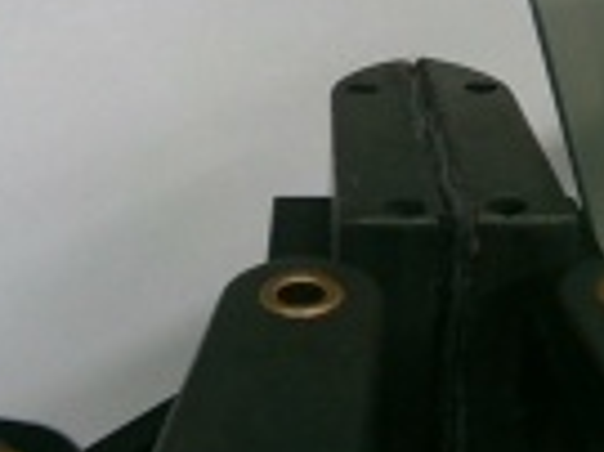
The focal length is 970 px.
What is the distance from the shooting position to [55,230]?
147 mm

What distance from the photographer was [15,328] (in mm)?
139

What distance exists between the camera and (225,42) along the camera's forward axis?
167mm

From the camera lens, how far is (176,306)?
0.470 ft

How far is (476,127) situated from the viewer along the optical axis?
0.326 feet

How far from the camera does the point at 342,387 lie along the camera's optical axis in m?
0.07

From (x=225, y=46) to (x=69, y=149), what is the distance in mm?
33

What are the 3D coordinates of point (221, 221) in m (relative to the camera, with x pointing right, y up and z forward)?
(-0.012, 0.001, 0.151)

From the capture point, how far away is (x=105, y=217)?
0.15 m

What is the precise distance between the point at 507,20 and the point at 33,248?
0.09 meters

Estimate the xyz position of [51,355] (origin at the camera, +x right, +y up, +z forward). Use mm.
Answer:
(-35, -18, 138)

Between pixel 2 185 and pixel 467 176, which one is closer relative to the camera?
pixel 467 176

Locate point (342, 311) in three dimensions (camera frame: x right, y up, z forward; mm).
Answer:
(3, -7, 76)

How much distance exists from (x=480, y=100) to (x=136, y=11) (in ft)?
0.27

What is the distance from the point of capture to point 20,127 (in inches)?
6.08

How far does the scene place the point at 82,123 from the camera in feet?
0.51

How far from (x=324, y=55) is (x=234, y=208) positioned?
0.03m

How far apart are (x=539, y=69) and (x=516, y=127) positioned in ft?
0.26
